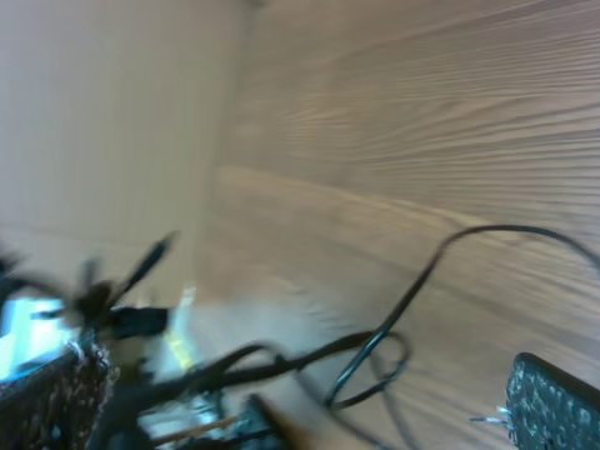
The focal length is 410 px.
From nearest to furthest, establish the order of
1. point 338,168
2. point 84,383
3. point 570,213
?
1. point 84,383
2. point 570,213
3. point 338,168

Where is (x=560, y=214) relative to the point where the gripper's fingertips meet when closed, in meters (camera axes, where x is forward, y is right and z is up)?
(0.238, 0.217, 0.043)

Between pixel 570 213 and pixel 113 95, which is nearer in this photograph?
pixel 570 213

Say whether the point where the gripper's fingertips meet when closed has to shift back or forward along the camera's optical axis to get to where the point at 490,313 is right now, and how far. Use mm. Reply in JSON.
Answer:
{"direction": "forward", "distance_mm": 275}

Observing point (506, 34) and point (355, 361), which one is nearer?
point (506, 34)

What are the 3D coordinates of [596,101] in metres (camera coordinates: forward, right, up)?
(0.323, 0.245, 0.101)

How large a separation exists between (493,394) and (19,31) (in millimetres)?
948

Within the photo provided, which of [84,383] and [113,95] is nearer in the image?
[84,383]

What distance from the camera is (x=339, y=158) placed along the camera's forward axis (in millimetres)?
598

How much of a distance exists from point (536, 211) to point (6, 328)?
0.384m

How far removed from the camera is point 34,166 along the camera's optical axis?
812mm

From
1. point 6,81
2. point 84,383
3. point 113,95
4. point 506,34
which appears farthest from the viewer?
point 113,95

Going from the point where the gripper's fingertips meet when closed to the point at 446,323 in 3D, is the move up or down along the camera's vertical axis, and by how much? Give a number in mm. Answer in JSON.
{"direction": "down", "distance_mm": 65}

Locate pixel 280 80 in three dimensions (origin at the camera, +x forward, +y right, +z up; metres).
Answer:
(0.800, -0.037, 0.285)

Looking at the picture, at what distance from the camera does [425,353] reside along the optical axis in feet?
1.380

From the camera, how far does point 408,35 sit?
52.2 cm

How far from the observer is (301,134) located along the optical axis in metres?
0.698

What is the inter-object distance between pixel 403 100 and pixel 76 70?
2.203ft

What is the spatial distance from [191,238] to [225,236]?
0.163 metres

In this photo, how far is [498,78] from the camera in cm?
40.2

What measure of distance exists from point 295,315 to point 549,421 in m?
0.558

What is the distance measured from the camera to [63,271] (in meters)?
0.875

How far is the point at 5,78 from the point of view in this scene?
76.3 cm

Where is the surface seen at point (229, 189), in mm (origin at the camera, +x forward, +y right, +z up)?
(917, -157, 80)

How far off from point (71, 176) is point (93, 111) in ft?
0.464

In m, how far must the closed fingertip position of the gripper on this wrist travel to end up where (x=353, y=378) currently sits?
0.441

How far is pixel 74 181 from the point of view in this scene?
85.3cm
